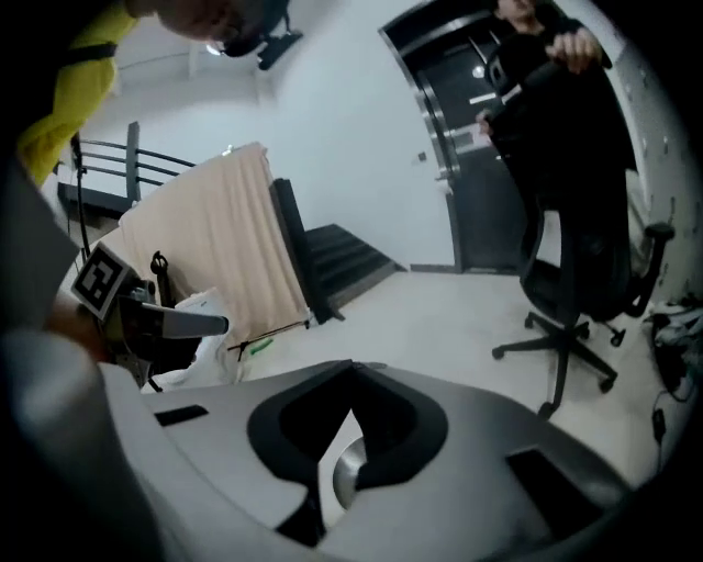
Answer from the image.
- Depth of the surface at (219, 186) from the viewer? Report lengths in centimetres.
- 108.2 cm.
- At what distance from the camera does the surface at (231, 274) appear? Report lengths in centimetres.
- 126.0 cm.
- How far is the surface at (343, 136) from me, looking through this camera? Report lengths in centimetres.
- 181.8 cm.
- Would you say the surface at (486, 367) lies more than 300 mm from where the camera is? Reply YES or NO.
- YES.
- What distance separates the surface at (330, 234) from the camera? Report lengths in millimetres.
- 2526 mm.
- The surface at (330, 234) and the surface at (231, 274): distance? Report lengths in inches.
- 62.8 in.
